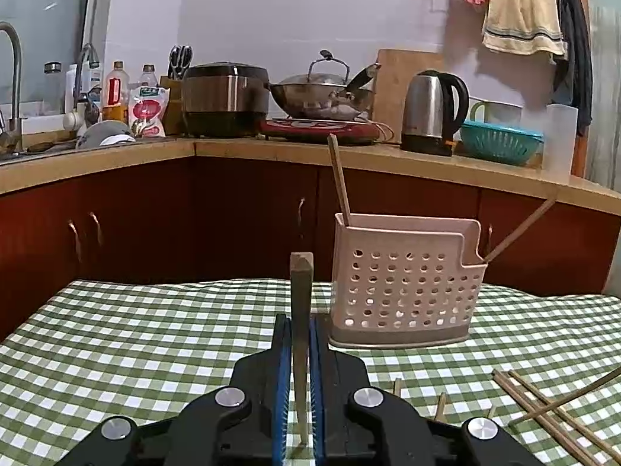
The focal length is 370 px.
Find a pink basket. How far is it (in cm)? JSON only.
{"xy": [407, 277], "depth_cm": 38.8}
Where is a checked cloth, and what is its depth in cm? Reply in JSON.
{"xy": [104, 350], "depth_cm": 36.0}
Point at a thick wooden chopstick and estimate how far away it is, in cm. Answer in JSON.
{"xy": [565, 417], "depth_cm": 26.8}
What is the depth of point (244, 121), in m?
1.063
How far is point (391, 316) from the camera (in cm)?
40.1
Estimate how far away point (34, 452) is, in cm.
20.5
